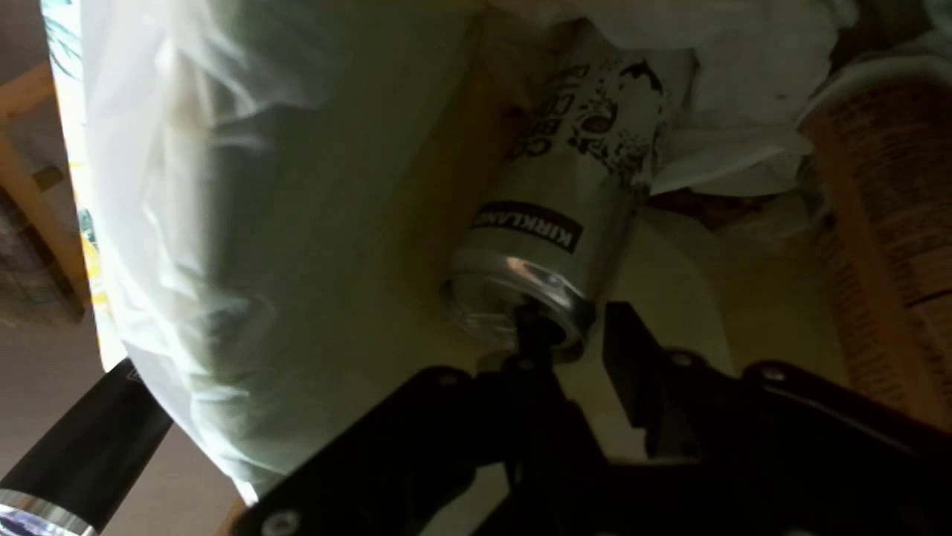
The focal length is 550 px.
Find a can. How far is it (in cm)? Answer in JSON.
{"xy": [537, 251], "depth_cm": 15.6}
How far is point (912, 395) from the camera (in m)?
0.161
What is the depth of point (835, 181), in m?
0.203
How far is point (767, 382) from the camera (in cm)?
11.8
